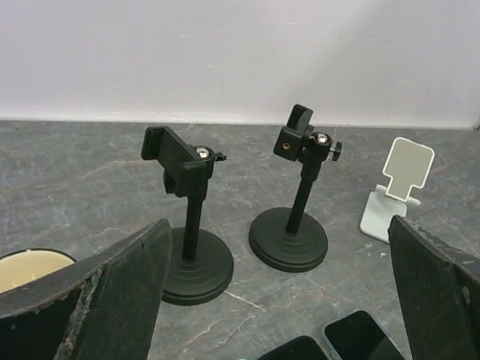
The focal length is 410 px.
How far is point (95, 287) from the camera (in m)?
0.088
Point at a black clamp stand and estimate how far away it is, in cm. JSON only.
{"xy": [200, 265], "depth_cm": 49.1}
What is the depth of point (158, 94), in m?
0.749
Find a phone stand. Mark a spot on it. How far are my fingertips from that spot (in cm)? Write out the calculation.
Where the fingertips would meet: pixel (280, 226), depth ≈ 14.9 cm
Phone stand: pixel (410, 158), depth ≈ 63.0 cm
Ahead = object depth − fingertip depth = 63.0 − 14.9 = 48.1 cm
Right of the fingertips ≈ 19.4 cm
Down from the fingertips ≈ -4.5 cm
Straight-line distance = √(ahead² + right² + down²) = √(48.1² + 19.4² + (-4.5)²) = 52.1 cm
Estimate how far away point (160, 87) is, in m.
0.742
